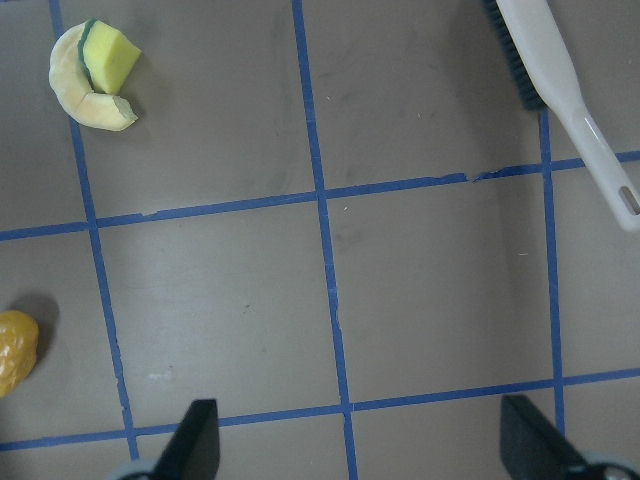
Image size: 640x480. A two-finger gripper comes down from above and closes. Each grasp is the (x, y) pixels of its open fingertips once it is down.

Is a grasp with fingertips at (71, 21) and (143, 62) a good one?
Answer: Yes

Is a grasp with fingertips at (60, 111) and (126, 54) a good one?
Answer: No

